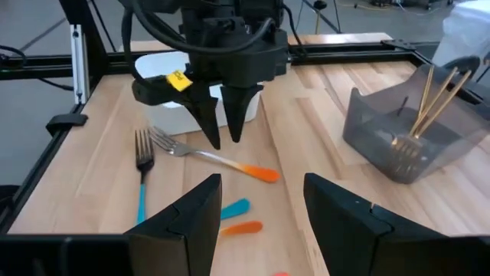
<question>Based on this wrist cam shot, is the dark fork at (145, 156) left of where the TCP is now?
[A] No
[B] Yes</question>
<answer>B</answer>
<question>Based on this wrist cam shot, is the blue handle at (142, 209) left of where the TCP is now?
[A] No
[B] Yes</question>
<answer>B</answer>
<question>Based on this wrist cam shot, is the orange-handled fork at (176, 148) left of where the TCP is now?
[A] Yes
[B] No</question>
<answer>A</answer>
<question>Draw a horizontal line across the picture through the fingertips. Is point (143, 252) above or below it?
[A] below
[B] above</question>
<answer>A</answer>
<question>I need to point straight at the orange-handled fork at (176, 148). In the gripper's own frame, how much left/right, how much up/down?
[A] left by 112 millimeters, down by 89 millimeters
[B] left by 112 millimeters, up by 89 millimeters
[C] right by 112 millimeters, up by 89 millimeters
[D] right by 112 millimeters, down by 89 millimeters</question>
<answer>A</answer>
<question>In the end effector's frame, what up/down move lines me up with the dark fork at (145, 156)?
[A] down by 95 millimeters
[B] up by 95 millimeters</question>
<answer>A</answer>
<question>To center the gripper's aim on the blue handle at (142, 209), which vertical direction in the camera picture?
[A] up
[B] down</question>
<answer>B</answer>
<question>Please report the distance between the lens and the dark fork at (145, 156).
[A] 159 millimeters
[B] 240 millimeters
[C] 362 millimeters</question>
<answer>C</answer>
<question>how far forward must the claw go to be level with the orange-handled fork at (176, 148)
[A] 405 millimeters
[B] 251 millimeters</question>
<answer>B</answer>
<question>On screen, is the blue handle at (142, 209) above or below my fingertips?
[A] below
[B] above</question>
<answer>A</answer>
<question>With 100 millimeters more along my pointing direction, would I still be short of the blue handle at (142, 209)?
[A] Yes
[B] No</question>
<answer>A</answer>
